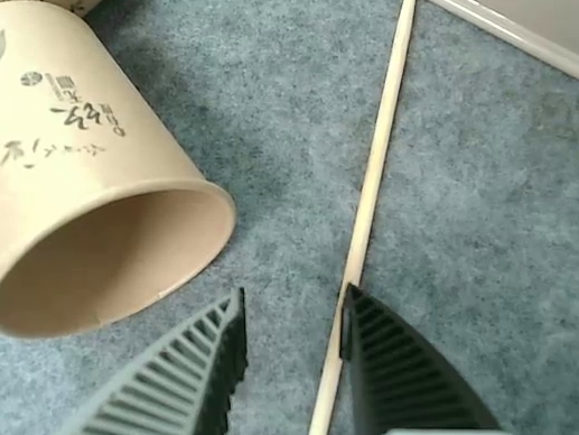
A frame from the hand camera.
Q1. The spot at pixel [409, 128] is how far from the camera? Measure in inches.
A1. 6.3 in

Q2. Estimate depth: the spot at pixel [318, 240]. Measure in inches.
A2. 6.2 in

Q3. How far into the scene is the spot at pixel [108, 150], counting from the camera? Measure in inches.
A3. 4.5 in

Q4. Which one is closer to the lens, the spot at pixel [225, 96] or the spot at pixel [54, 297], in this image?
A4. the spot at pixel [54, 297]

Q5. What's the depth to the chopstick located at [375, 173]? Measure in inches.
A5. 6.2 in

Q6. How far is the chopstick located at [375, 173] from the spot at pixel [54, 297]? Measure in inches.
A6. 3.9 in

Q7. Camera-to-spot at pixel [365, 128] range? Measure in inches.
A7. 6.3 in

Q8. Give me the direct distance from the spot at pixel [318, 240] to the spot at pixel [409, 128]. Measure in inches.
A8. 1.8 in

